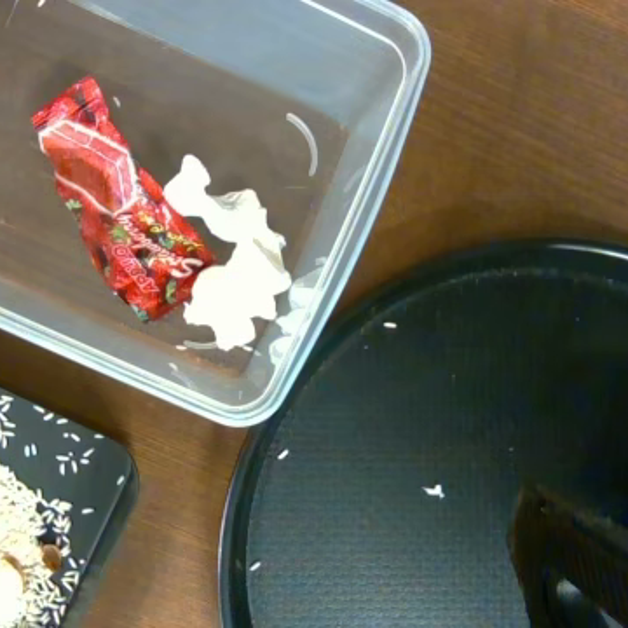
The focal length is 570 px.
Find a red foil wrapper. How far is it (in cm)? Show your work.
Location: (147, 250)
Edge pixels: (49, 105), (182, 302)
Size in pixels = √((182 − 49)² + (302 − 105)²) = 238 px
Physical size ≈ 12.8 cm
Depth = focal length × physical size ÷ size in pixels = 570 × 12.8 ÷ 238 = 30.7 cm
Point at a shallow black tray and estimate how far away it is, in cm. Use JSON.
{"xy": [555, 365], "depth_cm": 32.6}
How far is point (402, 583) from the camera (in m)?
0.318
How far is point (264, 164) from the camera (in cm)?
32.5
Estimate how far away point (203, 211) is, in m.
0.294
